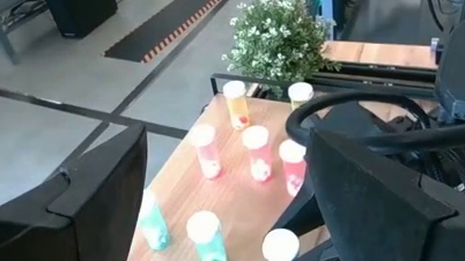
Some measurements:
Lining my fingers up with the cap seen at (292, 156) takes a sideways move of 3 in right.
Along the gripper's pointing direction, the pale blue-green medicine bottle seen at (204, 224) lies ahead of the fingertips by 6 in.
The planar move that aligns the end effector with the pale blue-green medicine bottle seen at (204, 224) is 0 in left and 7 in down.
